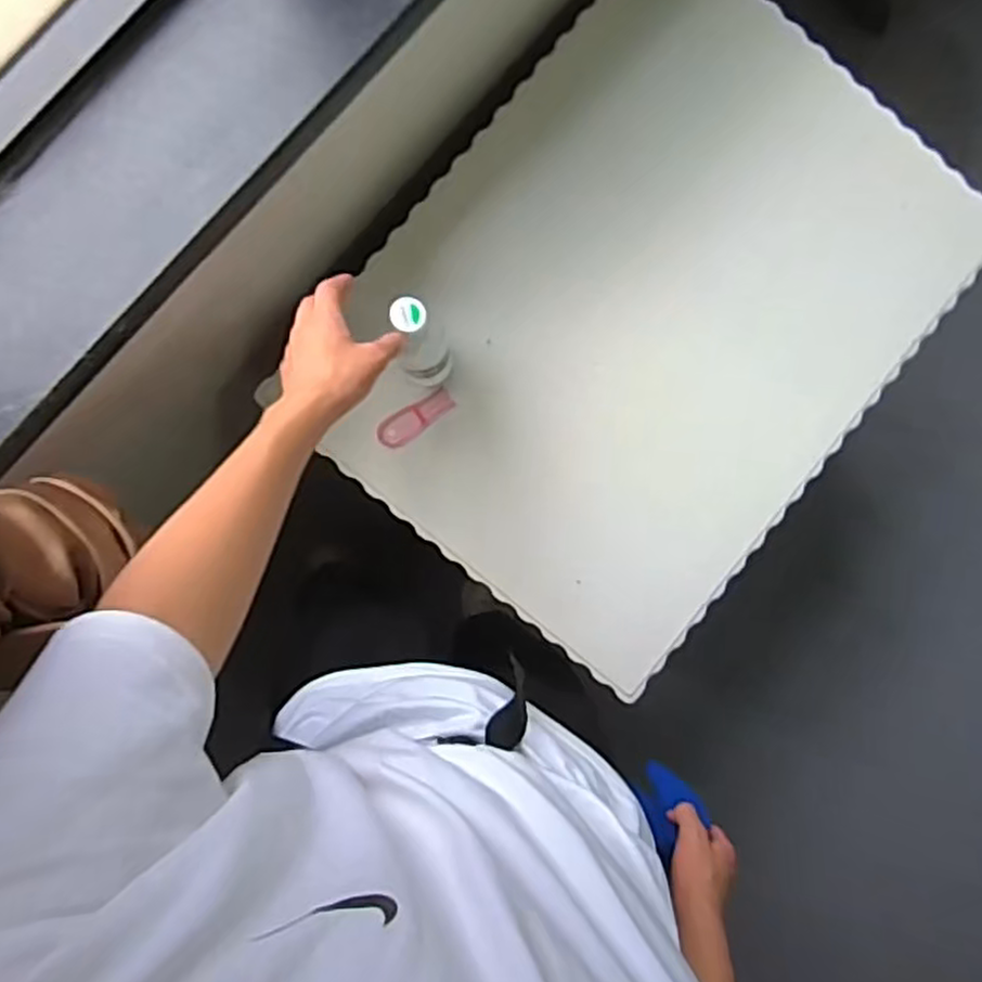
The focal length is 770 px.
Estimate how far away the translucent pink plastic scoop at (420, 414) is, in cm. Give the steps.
Edge pixels: (379, 442), (451, 396)
Physical size: about 10.1 cm
Size in the image = sqrt((451 - 379)^2 + (442 - 396)^2) = 85 px
Distance from the camera = focal length * physical size / size in the image = 770 * 10.1 / 85 = 91.5 cm
